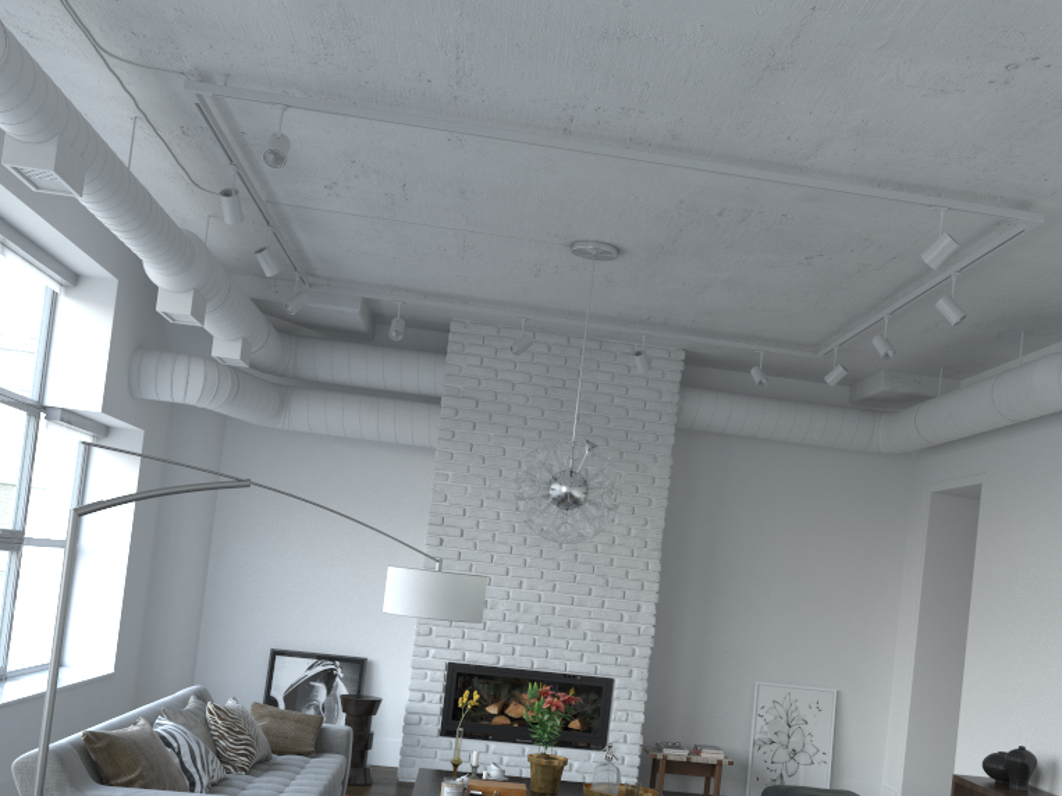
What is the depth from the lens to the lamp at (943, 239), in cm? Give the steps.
Opposite edges: (946, 210), (923, 262)
Real size parallel to the image plane ≈ 22.9 cm
Size in pixels = √((946 − 923)² + (262 − 210)²) = 57 px
Focal length ≈ 1230 px
Depth = focal length × real size ÷ size in pixels = 1230 × 22.9 ÷ 57 = 494.2 cm
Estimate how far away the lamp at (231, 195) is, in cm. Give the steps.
Opposite edges: (232, 166), (238, 225)
Real size parallel to the image plane ≈ 26.2 cm
Size in pixels = √((238 − 232)² + (225 − 166)²) = 59 px
Depth = focal length × real size ÷ size in pixels = 1230 × 26.2 ÷ 59 = 546.2 cm
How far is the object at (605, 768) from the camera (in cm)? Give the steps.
Opposite edges: (612, 744), (602, 792)
Real size parallel to the image plane ≈ 24.7 cm
Size in pixels = √((612 − 602)² + (792 − 744)²) = 49 px
Depth = focal length × real size ÷ size in pixels = 1230 × 24.7 ÷ 49 = 620.0 cm
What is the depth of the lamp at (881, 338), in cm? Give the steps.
Opposite edges: (884, 315), (893, 357)
Real size parallel to the image plane ≈ 23.6 cm
Size in pixels = √((893 − 884)² + (357 − 315)²) = 43 px
Depth = focal length × real size ÷ size in pixels = 1230 × 23.6 ÷ 43 = 675.1 cm
